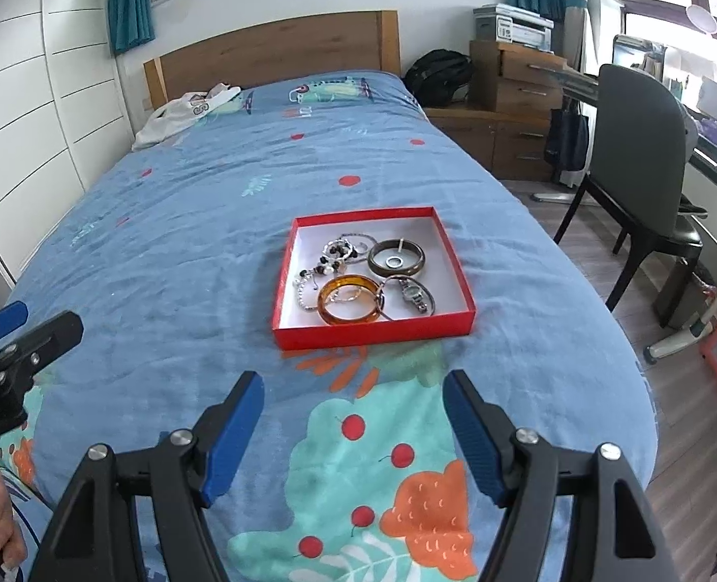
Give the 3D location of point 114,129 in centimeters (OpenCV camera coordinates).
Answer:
(-154.7, -103.0, 132.3)

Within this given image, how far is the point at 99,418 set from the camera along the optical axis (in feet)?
0.830

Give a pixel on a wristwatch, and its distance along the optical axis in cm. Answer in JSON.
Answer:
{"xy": [411, 295], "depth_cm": 35.0}

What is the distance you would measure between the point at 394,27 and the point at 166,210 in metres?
1.592

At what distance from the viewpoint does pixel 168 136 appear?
113.9 cm

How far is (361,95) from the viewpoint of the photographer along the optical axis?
118.5 cm

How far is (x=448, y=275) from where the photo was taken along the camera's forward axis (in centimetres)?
36.6

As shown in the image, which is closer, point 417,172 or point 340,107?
point 417,172

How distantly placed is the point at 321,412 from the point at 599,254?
1.487 m

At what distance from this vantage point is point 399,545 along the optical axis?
177 millimetres

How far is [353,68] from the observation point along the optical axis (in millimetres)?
1443

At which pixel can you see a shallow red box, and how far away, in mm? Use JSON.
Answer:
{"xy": [373, 332], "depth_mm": 300}

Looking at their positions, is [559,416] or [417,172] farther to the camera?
[417,172]

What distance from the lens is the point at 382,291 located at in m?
0.358

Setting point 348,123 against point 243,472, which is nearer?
point 243,472

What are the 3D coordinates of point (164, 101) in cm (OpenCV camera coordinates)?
(-121.1, -119.7, 141.1)

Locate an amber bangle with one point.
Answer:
(350, 300)

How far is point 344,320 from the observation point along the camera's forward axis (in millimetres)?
329

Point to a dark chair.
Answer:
[637, 163]

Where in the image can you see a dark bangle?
(397, 258)

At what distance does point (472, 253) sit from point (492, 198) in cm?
19.9

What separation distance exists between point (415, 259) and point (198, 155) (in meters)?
0.837
